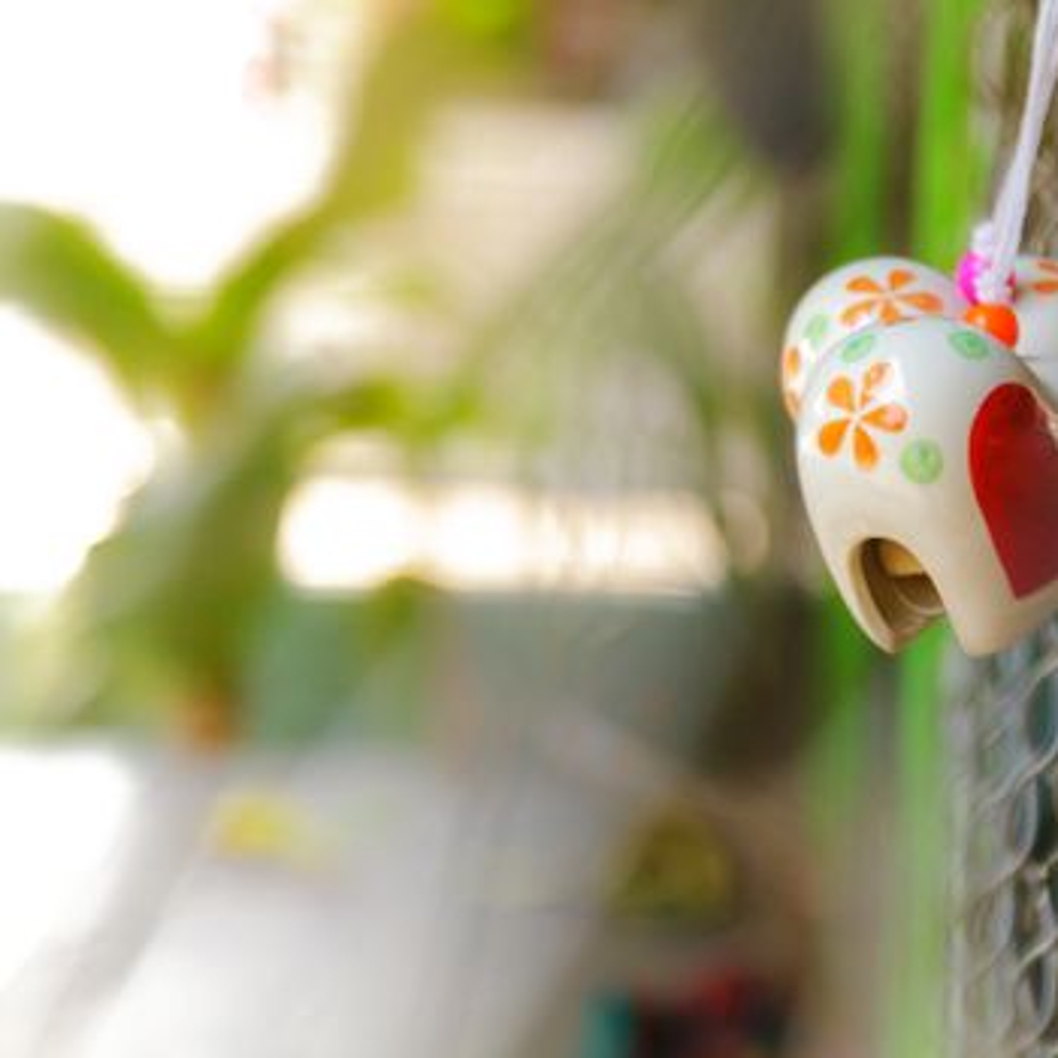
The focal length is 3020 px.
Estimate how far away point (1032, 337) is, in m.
0.329
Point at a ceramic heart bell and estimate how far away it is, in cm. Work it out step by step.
Pixel: (947, 448)
Opposite edges: (899, 258), (999, 648)
Apparent size = sqrt((999 - 899)^2 + (648 - 258)^2) = 403 px
Real size: about 4.2 cm
Distance = focal length * real size / apparent size = 3020 * 4.2 / 403 = 31.5 cm
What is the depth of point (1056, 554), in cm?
31.9
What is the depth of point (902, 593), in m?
0.332
